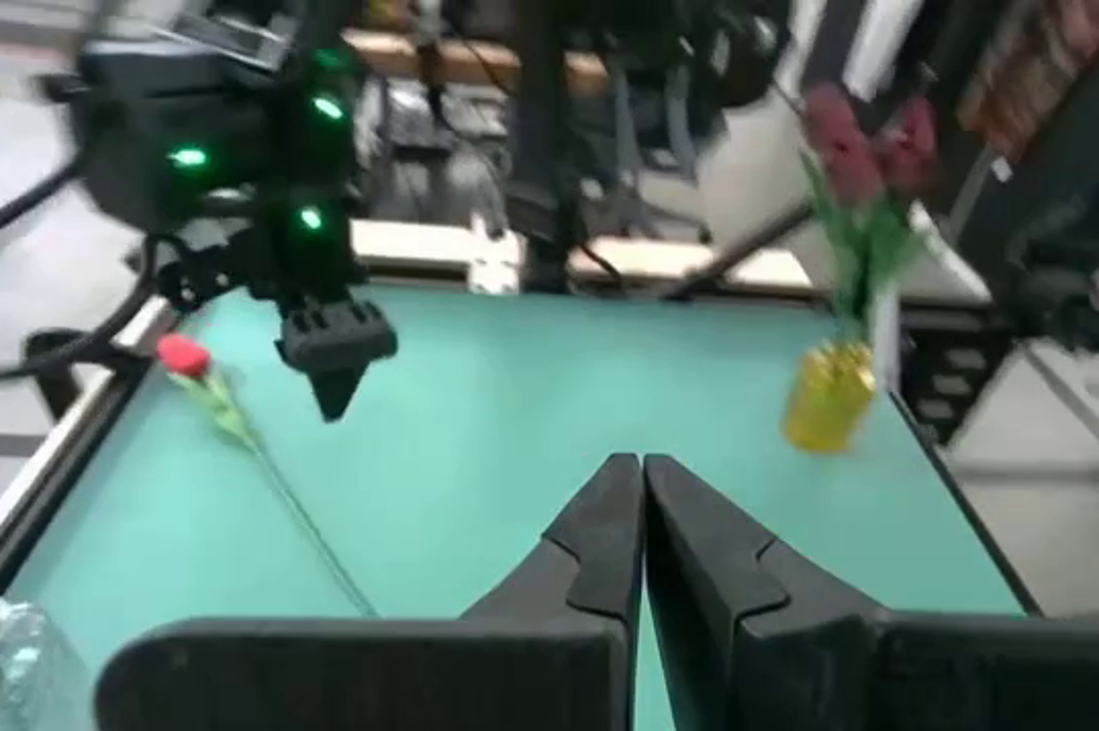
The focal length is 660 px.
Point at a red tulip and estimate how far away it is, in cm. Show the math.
Position in the image: (184, 358)
Edges: (158, 348), (209, 363)
Size in the image = sqrt((209 - 158)^2 + (363 - 348)^2) = 53 px
True size ≈ 4.7 cm
Depth = focal length * true size / size in the image = 660 * 4.7 / 53 = 58.5 cm
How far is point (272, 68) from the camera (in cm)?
29.0
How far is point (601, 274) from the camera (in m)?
0.783
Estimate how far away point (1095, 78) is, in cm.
222.4
